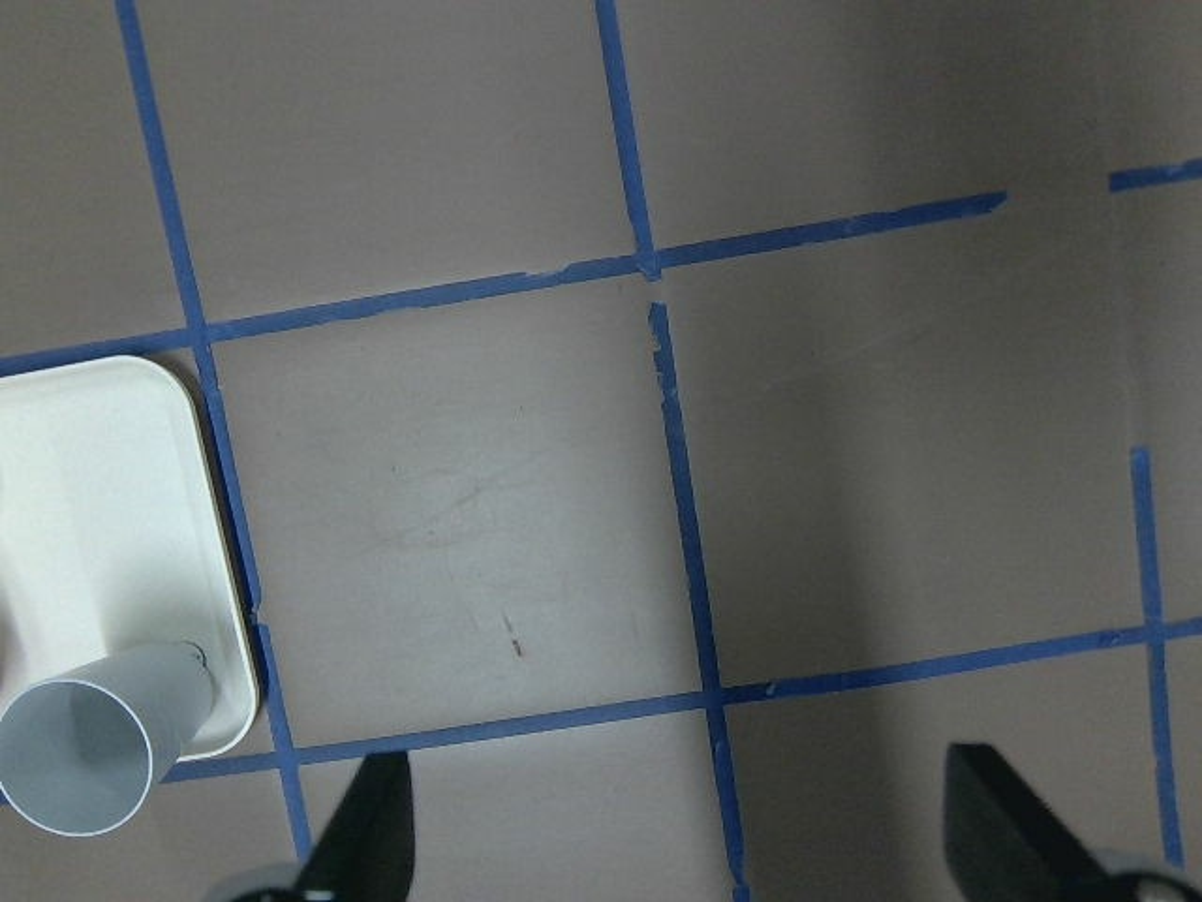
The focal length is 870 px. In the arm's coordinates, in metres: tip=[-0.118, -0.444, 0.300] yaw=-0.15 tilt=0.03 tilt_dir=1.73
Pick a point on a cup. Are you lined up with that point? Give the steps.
Cup: pixel (94, 733)
Going straight down, the gripper lands at: (640, 515)
Offset right in the image ≈ -0.284 m
Offset up in the image ≈ -0.105 m
Image right, in the arm's axes = (cos(yaw), sin(yaw)) = (cos(-0.15), sin(-0.15)) = (0.989, -0.149)
Image up, in the arm's axes = (-sin(yaw), cos(yaw)) = (0.149, 0.989)
Move = offset right * image right + offset up * image up = -0.284 * (0.989, -0.149) + (-0.105) * (0.149, 0.989) = (-0.297, -0.062) m
Goal = tip + move = (-0.118, -0.444) + (-0.297, -0.062) = (-0.415, -0.506) m
Distance to move = sqrt((-0.297)^2 + (-0.062)^2) = 0.303 m
Lined up (within 0.02 m)? 0.303 >= 0.02, so no
